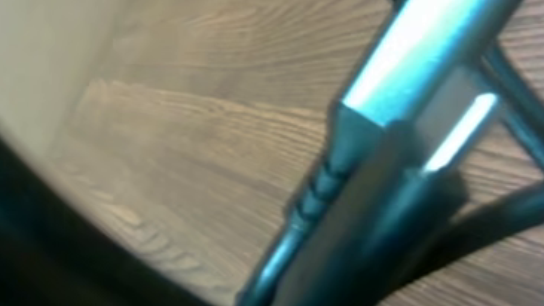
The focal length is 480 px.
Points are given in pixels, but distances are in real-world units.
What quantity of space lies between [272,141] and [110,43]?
0.611 metres

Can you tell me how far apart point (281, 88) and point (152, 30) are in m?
0.406

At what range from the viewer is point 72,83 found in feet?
2.956

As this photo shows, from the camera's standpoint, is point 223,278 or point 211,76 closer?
point 223,278

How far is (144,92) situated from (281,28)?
10.55 inches

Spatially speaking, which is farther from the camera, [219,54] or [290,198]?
[219,54]

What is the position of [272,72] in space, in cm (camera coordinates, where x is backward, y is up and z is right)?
(-49.5, 8.3, -0.1)

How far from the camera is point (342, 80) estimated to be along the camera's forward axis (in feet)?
1.378

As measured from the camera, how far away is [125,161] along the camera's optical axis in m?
0.640

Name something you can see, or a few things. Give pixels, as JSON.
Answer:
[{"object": "silver plug", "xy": [446, 21]}]

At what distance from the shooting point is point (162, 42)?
0.734 meters

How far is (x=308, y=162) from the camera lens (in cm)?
40.4

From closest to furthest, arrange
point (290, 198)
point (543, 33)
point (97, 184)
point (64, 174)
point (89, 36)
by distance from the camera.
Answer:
1. point (543, 33)
2. point (290, 198)
3. point (97, 184)
4. point (64, 174)
5. point (89, 36)

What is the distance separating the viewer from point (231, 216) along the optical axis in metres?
0.441

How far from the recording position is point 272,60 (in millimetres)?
505

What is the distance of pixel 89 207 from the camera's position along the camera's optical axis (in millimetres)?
655

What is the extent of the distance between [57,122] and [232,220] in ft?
1.993

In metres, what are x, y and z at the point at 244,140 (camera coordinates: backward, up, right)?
(-0.477, 0.013, -0.028)
